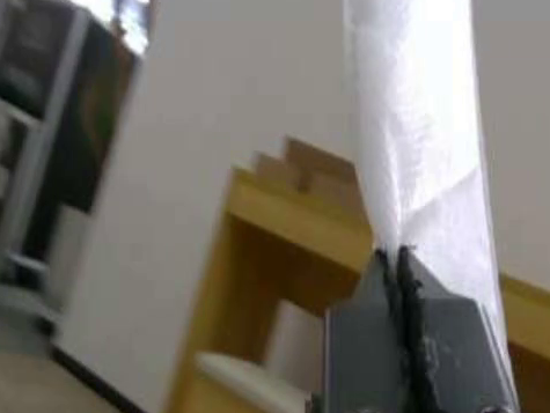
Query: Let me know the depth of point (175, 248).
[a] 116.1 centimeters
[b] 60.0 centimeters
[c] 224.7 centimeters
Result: [c]
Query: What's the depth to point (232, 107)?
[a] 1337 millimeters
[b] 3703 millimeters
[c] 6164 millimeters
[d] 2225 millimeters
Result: [d]
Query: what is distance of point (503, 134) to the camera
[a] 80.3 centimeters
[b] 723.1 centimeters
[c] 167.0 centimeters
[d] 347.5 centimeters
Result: [c]
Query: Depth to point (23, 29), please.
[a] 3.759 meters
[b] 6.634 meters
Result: [a]
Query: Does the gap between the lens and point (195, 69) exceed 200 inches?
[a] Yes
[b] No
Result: [b]
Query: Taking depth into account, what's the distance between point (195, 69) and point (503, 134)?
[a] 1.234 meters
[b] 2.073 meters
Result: [a]
